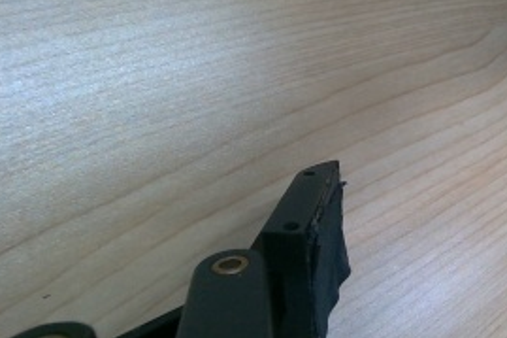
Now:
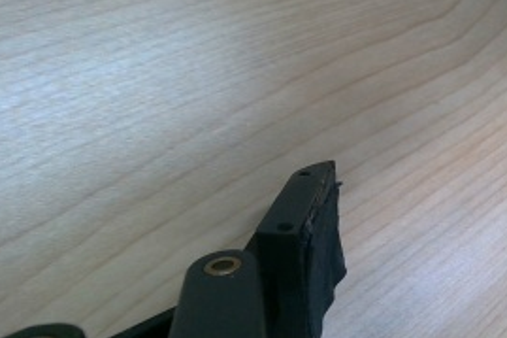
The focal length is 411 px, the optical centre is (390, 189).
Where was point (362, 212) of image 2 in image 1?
[388, 218]
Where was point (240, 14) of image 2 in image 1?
[298, 26]
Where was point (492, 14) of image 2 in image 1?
out of view
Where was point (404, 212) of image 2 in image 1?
[425, 221]
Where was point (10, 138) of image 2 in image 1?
[89, 121]
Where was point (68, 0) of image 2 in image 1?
[153, 1]
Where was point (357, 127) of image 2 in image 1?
[390, 139]
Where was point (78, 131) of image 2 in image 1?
[148, 120]
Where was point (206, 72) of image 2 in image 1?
[264, 76]
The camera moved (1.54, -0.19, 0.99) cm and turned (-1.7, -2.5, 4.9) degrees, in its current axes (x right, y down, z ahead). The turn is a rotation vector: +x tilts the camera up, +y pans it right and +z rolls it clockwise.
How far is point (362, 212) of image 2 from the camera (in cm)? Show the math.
In image 1: (388, 218)
Lens distortion: small
With the camera's turn undone = (388, 218) rotated by (1.7, 2.5, -4.9) degrees = (408, 205)
Parallax in x = 408 − 362 = 46 px
Pixels from centre = 408 − 390 = 18 px
Depth = (focal length × move right − pixels from centre × move ahead) ÷ parallax = (411 × 1.54 − 18 × 0.99) ÷ 46 = (632.94 − 17.82) ÷ 46 = 615.12 ÷ 46 = 13.4 cm
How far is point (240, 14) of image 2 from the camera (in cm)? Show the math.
In image 1: (298, 26)
Lens distortion: small
With the camera's turn undone = (298, 26) rotated by (1.7, 2.5, -4.9) degrees = (302, 21)
Parallax in x = 302 − 240 = 62 px
Pixels from centre = 302 − 390 = -88 px
Depth = (focal length × move right − pixels from centre × move ahead) ÷ parallax = (411 × 1.54 − (-88) × 0.99) ÷ 62 = (632.94 − (-87.12)) ÷ 62 = 720.06 ÷ 62 = 11.6 cm
